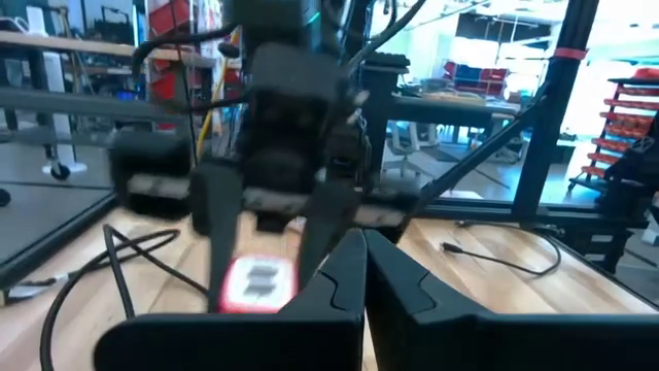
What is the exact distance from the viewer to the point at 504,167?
4180mm

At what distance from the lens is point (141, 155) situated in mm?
185

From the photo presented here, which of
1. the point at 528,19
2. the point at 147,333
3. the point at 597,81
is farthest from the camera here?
the point at 528,19

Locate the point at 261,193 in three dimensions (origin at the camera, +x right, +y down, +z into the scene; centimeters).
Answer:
(-4.5, 0.3, 21.0)

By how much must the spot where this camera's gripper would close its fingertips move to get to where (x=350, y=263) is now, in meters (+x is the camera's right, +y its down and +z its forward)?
(-0.006, -0.001, -0.031)

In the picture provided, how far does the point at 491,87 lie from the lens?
172.16 inches

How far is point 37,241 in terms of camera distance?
37.3 cm

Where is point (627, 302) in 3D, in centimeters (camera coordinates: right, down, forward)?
(36.9, 14.2, 41.3)

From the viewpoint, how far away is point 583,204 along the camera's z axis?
0.725 metres

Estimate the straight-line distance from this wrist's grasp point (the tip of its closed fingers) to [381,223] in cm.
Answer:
12.0

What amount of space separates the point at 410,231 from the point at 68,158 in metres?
3.018

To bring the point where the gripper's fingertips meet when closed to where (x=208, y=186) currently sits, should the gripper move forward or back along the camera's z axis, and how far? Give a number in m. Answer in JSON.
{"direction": "forward", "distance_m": 0.070}

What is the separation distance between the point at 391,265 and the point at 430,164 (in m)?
3.349

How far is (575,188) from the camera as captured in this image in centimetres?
371.0

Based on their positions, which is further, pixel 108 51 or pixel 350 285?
pixel 108 51

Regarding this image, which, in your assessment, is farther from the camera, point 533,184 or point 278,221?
point 533,184

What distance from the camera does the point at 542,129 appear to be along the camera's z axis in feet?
1.920

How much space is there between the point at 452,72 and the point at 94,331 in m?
4.792

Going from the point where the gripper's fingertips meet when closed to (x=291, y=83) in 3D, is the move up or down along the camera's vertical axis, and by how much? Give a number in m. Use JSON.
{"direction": "up", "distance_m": 0.076}

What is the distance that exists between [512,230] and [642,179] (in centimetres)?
30.4

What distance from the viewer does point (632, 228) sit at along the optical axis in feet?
2.154

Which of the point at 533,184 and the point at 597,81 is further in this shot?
the point at 597,81

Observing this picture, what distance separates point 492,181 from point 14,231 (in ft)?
12.787

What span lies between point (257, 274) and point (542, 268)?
0.473 meters

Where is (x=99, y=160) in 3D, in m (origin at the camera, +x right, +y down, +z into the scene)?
(-2.015, -0.245, 2.861)

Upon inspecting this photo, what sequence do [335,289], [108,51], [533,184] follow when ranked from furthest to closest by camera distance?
[108,51], [533,184], [335,289]

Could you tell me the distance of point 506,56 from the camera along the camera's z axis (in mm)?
4277
